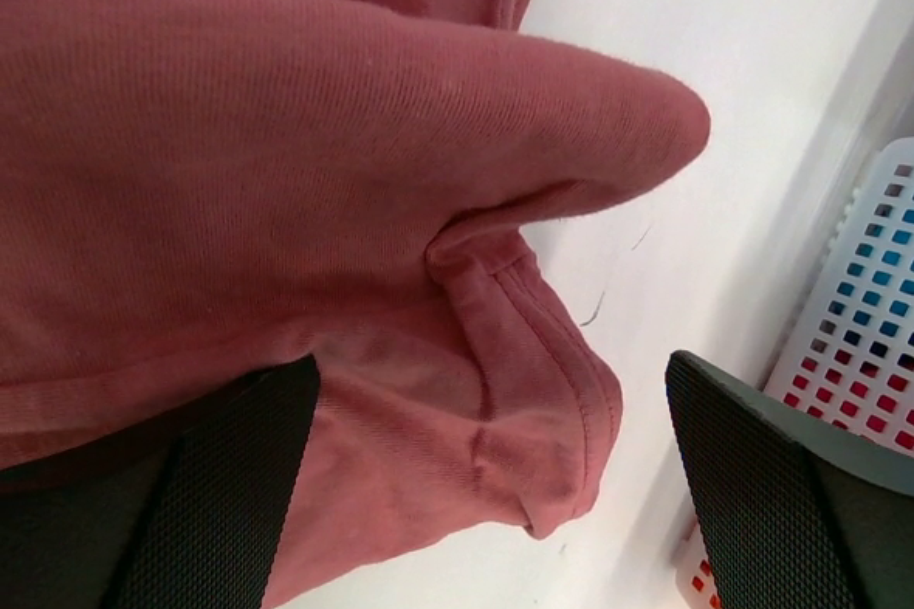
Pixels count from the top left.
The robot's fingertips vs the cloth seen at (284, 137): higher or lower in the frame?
lower
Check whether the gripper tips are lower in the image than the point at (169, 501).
nope
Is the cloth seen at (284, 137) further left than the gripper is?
yep
